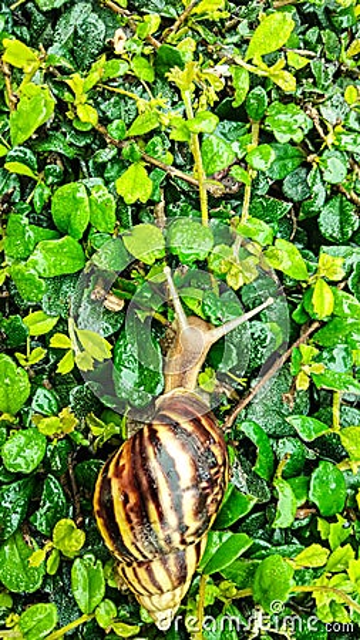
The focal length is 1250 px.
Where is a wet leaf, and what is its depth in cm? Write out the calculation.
Position in the image: (30, 113)
Opposite edges: (13, 144), (44, 87)
Span in the image = √((44 − 13)² + (144 − 87)²) = 65 px
Physical span ≈ 2.0 cm
Depth = focal length × physical span ÷ span in the image = 1250 × 2.0 ÷ 65 = 38.5 cm
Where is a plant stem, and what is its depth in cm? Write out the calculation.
Position in the image: (197, 161)
Opposite edges: (187, 91), (207, 225)
Span in the image = √((207 − 187)² + (225 − 91)²) = 135 px
Physical span ≈ 4.3 cm
Depth = focal length × physical span ÷ span in the image = 1250 × 4.3 ÷ 135 = 39.8 cm
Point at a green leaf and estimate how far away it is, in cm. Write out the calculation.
Position in the image: (137, 367)
Opposite edges: (138, 326), (138, 406)
Span in the image = 406 − 326 = 80 px
Physical span ≈ 2.6 cm
Depth = focal length × physical span ÷ span in the image = 1250 × 2.6 ÷ 80 = 40.6 cm
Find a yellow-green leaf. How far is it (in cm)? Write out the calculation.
Position in the image: (322, 299)
Opposite edges: (320, 279), (323, 317)
Span in the image = √((323 − 320)² + (317 − 279)²) = 38 px
Physical span ≈ 1.3 cm
Depth = focal length × physical span ÷ span in the image = 1250 × 1.3 ÷ 38 = 42.8 cm
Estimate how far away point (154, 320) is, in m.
0.41
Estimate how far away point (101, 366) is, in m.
0.40
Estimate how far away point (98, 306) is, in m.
0.40
